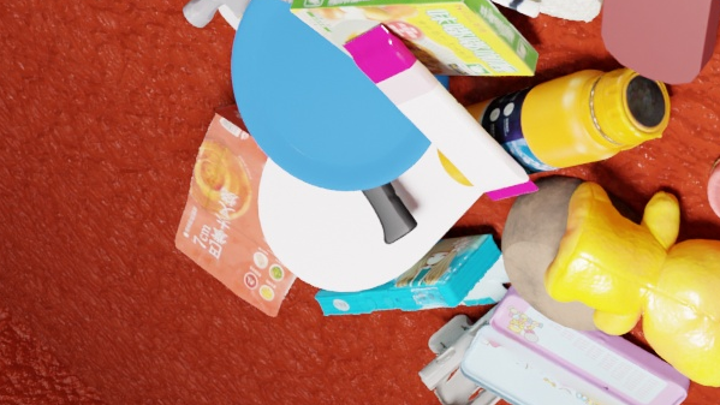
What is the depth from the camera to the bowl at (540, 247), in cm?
106.1
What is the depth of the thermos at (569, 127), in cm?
95.5
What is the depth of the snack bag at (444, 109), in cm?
93.9
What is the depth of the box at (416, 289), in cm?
123.0
